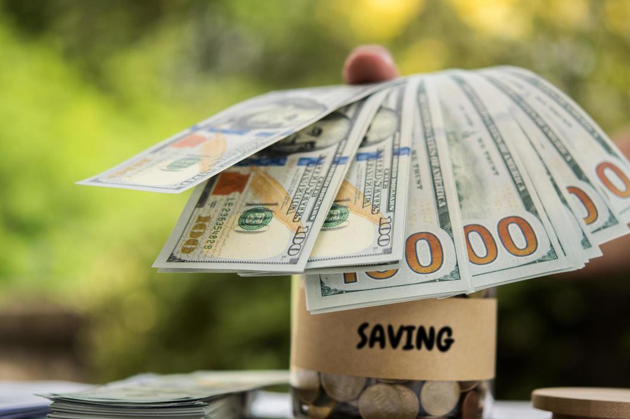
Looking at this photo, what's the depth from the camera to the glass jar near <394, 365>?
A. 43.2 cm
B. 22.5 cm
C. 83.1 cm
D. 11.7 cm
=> A. 43.2 cm
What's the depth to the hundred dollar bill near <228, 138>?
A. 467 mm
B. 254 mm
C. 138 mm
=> A. 467 mm
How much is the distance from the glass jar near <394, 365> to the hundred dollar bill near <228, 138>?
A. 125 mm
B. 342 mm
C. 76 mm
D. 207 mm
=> A. 125 mm
